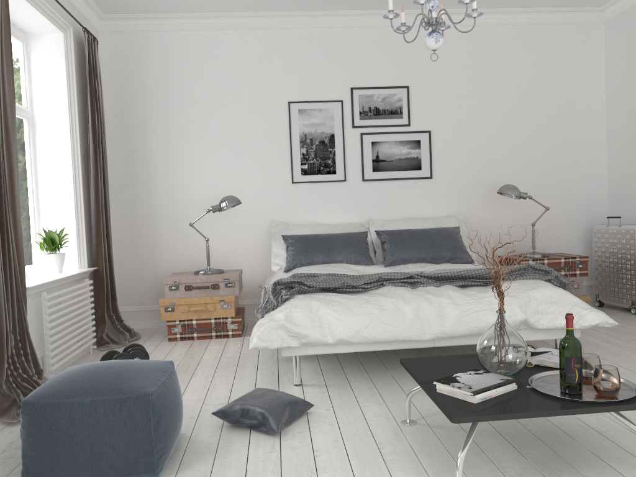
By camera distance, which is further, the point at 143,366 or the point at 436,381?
the point at 143,366

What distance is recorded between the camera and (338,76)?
5.51m

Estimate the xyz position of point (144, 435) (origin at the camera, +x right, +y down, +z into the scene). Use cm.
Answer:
(-69, 78, 218)

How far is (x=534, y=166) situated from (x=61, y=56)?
4.56 meters

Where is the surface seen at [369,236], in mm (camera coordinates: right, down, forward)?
(506, -21, 5374)

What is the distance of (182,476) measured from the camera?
2.25 m

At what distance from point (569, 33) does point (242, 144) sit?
140 inches

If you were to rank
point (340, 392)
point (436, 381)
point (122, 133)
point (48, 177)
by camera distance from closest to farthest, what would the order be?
point (436, 381) < point (340, 392) < point (48, 177) < point (122, 133)

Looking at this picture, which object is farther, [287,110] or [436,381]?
[287,110]

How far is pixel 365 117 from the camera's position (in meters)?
5.54

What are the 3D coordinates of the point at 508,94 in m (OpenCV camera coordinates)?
(1.95, -1.48, 5.65)

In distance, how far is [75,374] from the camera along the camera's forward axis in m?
2.34

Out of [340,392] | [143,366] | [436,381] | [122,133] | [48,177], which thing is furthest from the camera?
[122,133]

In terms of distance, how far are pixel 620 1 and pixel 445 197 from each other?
252cm

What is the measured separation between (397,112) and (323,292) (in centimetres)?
253

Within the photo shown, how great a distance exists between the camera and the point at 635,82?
5.26m

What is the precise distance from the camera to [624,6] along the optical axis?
17.5 feet

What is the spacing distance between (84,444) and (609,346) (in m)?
3.53

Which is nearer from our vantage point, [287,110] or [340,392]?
[340,392]

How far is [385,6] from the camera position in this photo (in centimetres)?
533

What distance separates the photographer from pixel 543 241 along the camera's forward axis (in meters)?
5.74

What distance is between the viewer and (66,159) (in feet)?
14.9

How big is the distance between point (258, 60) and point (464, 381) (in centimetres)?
417
